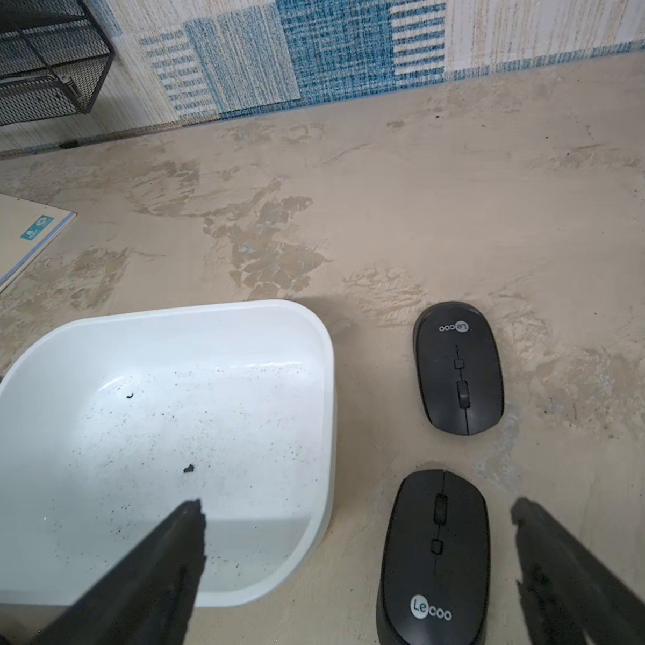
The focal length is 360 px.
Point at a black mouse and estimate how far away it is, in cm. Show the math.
Position in the image: (435, 557)
Opposite edges: (383, 555), (490, 561)
Apparent size = √((490 − 383)² + (561 − 555)²) = 107 px
Real size ≈ 5.9 cm
Distance = focal length × real size / apparent size = 360 × 5.9 / 107 = 19.9 cm
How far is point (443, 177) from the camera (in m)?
0.40
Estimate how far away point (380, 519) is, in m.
0.24
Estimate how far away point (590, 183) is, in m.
0.36
